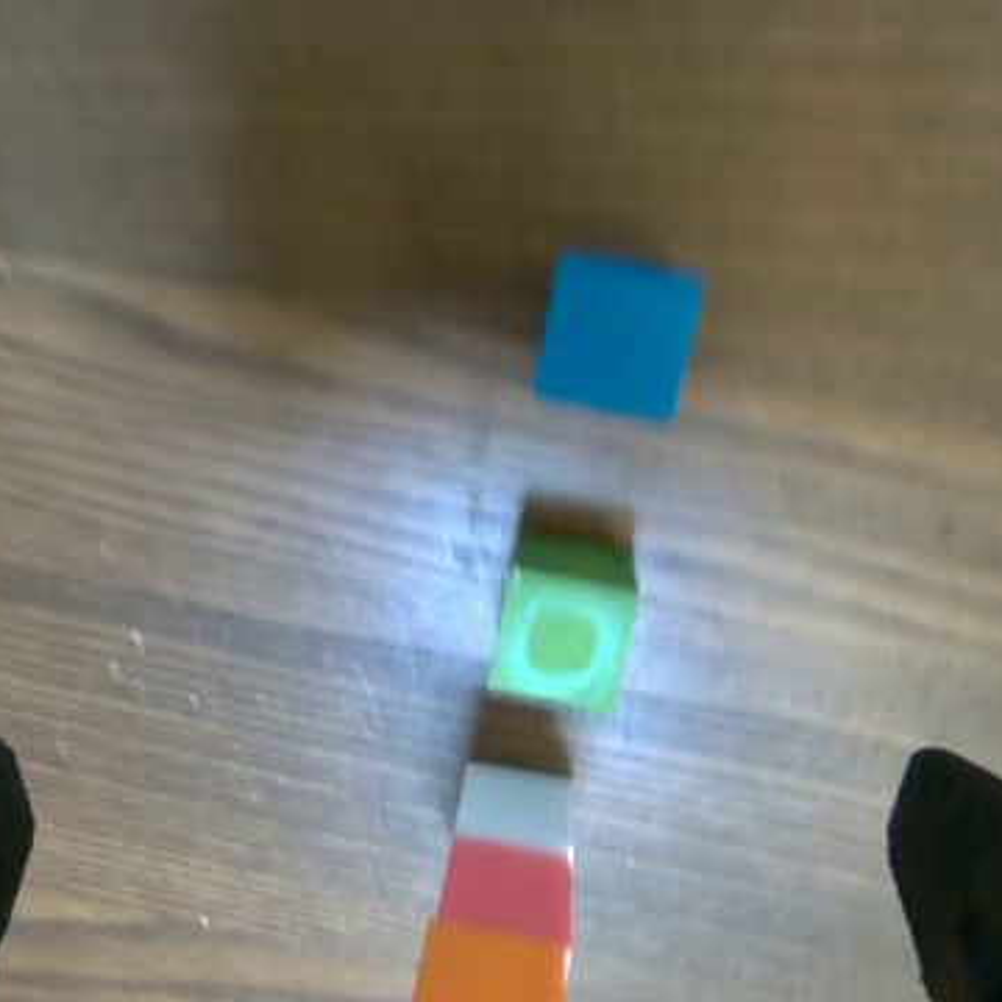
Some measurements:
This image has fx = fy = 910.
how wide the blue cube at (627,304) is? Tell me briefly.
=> Around 1.0in, I'd say.
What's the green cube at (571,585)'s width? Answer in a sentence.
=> I'd estimate 1.0in.
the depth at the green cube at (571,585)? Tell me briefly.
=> About 6.9in from the camera.
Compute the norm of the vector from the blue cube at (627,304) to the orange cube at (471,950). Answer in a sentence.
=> The distance is about 4.6in.
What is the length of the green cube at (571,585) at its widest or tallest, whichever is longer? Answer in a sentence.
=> It's 1.4in long.
